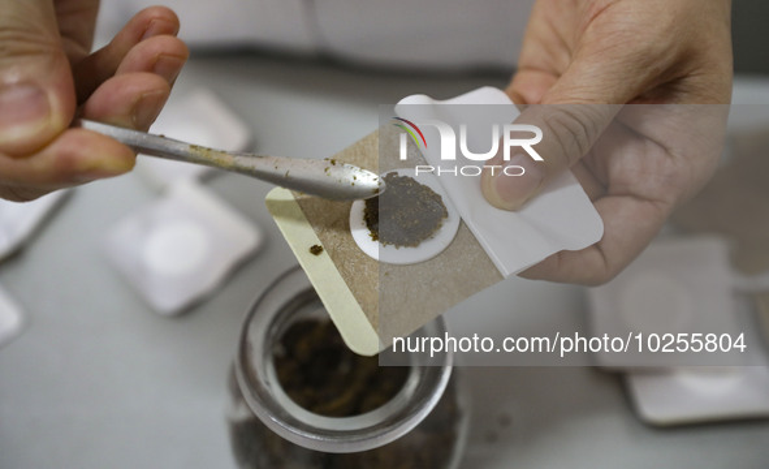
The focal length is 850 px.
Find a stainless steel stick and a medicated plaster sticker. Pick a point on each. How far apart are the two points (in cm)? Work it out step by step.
Stainless steel stick: at (255, 166), depth ≈ 26.2 cm
Medicated plaster sticker: at (433, 278), depth ≈ 26.9 cm
Gap across the image ≈ 6.5 cm
Depth gap = 26.9 − 26.2 = 0.7 cm
Distance = √(gap across the image² + depth gap²) = √(6.5² + 0.7²) = 6.5 cm
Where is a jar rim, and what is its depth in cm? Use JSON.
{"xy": [306, 420], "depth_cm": 28.6}
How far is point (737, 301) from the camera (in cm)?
41.0
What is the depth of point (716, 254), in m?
0.42
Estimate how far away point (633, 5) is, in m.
0.34
